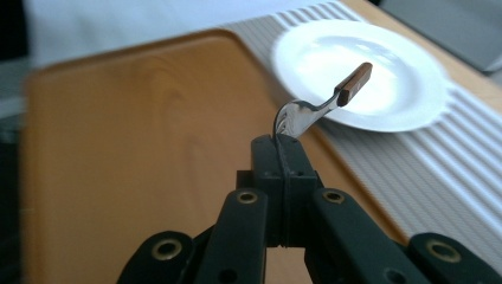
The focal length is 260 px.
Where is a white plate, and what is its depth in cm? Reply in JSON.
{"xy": [323, 49], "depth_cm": 35.8}
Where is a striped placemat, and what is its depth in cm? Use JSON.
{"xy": [428, 169], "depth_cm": 26.6}
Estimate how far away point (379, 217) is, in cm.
22.5
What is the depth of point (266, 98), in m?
0.307
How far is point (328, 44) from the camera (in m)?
0.361
